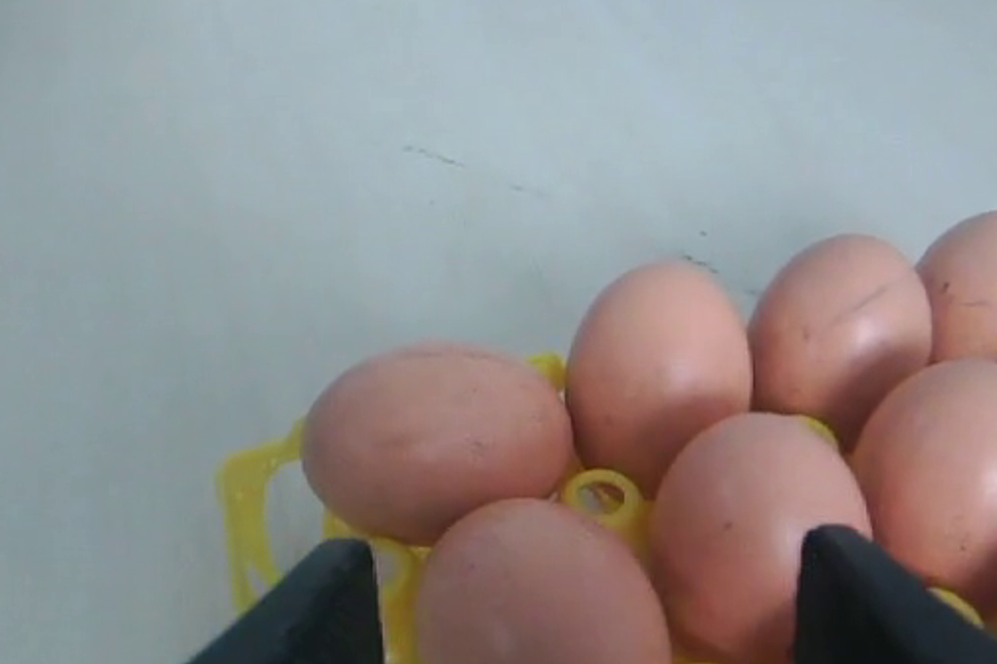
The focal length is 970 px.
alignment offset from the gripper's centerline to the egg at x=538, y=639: 1 centimetre left and 3 centimetres down
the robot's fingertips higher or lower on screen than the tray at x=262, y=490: lower
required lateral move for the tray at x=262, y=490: left
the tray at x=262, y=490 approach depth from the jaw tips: 9 centimetres
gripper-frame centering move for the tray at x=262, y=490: 7 centimetres left and 4 centimetres down
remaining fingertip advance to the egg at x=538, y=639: 3 centimetres
